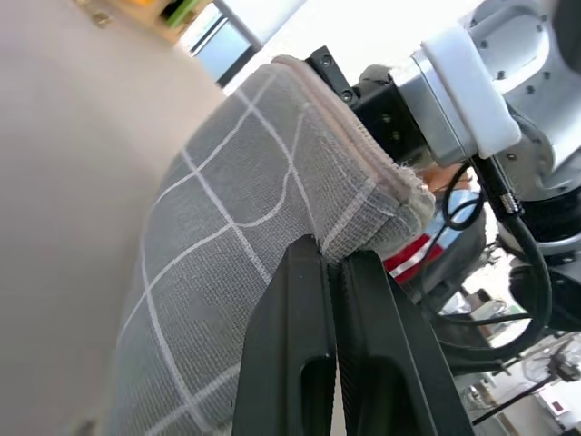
What distance is there between the grey plaid pouch at pixel (236, 263) and the spot at (241, 158)?
(1) 47 mm (2) 23 mm
(1) 47 mm
What depth does the camera see the grey plaid pouch at pixel (236, 263) at?
(1) 111 mm (2) 13 mm (3) 26 mm (4) 54 mm
(1) 111 mm
depth check: the spot at (241, 158) vs the spot at (475, 49), which is farther
(1) the spot at (475, 49) (2) the spot at (241, 158)
(2) the spot at (241, 158)
Estimate the camera's range to the spot at (14, 62).
(1) 216 mm (2) 140 mm
(1) 216 mm
What's the depth to the spot at (477, 31)?
(1) 59 mm (2) 164 mm (3) 99 mm (4) 35 mm
(2) 164 mm
Let me know the depth of the spot at (341, 287).
(1) 75 mm (2) 41 mm (3) 135 mm
(1) 75 mm
Find the distance between the spot at (419, 94) and the camera.
(1) 244 mm (2) 112 mm
(2) 112 mm
